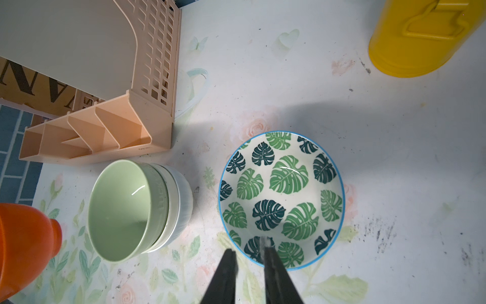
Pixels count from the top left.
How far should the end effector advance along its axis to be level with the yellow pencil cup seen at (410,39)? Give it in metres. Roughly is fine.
About 0.15 metres
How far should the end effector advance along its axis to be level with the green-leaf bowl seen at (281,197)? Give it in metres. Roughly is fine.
About 0.11 metres
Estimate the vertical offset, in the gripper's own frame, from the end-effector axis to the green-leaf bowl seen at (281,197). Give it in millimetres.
Down by 49 millimetres
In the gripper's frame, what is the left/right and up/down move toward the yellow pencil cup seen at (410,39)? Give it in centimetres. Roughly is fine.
Right by 17 centimetres and up by 11 centimetres
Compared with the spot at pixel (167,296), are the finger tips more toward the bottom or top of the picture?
Top
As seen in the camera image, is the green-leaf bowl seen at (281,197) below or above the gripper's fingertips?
Above
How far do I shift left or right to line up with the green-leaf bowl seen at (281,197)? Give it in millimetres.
Right by 44 millimetres
